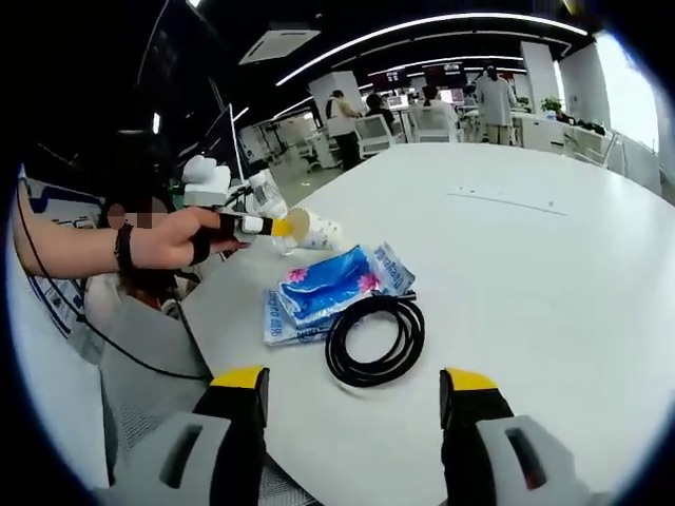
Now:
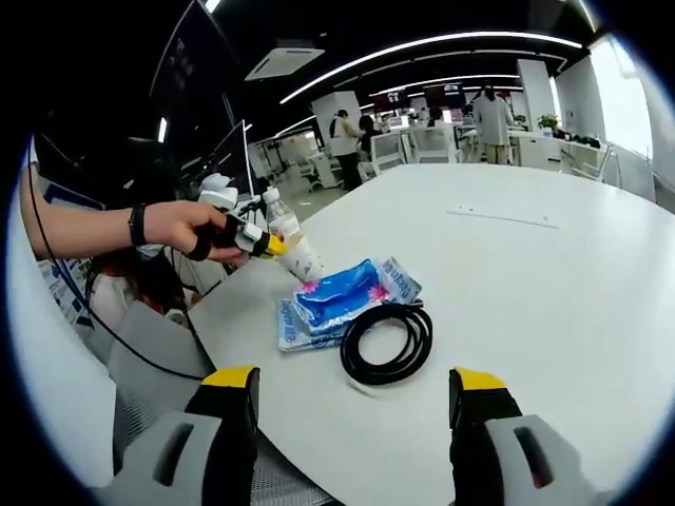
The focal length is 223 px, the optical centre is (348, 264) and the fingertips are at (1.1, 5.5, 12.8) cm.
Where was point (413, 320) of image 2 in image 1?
[404, 314]
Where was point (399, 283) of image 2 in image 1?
[391, 271]
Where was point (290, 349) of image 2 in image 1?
[276, 343]
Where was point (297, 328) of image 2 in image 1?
[284, 320]
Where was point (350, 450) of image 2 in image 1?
[336, 453]
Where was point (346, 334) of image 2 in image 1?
[333, 328]
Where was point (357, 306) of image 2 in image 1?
[345, 297]
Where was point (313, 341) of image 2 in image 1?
[299, 334]
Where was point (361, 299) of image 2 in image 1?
[350, 290]
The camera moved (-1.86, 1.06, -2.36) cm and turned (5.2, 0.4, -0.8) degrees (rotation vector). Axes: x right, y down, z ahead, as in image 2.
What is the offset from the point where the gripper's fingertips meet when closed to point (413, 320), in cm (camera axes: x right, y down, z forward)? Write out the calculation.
In image 1: (404, 314)
Lens distortion: small
Corrected for the turn = (404, 314) rotated by (-5.2, -0.4, 0.8) degrees = (403, 336)
Disparity in y = 336 - 320 = 16 px
Pixels from centre = 336 - 264 = 72 px
Depth = (focal length * move down - pixels from centre * move ahead) / disparity = (223 * 1.06 - 72 * (-2.36)) / 16 = (236.38 - (-169.92)) / 16 = 406.3 / 16 = 25.4 cm
Right of the camera: about 7.8 cm
Down from the camera: about 6.8 cm
Offset = (right, down, depth) - fingertips = (7.8, 6.8, 25.4) - (1.1, 5.5, 12.8) = (6.7, 1.3, 12.6) cm
Would closing now pinch that exact spot? no
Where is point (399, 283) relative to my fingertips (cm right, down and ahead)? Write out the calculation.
In image 1: (391, 271)
Lens distortion: small
Corrected for the turn = (391, 271) rotated by (-5.2, -0.4, 0.8) degrees = (389, 292)
Disparity in x = 389 - 399 = -10 px
Pixels from centre = 389 - 348 = 41 px
Depth = (focal length * move right - pixels from centre * move ahead) / disparity = (223 * (-1.86) - 41 * (-2.36)) / (-10) = (-414.78 - (-96.76)) / (-10) = -318.02 / (-10) = 31.8 cm
Right of the camera = (x - centre x) * depth / focal length = (399 - 348) * 31.8 / 223 = 7.3 cm
Down from the camera = (y - centre y) * depth / focal length = (283 - 264) * 31.8 / 223 = 2.7 cm
Offset = (right, down, depth) - fingertips = (7.3, 2.7, 31.8) - (1.1, 5.5, 12.8) = (6.2, -2.8, 19.0) cm
Would closing now pinch that exact spot? no
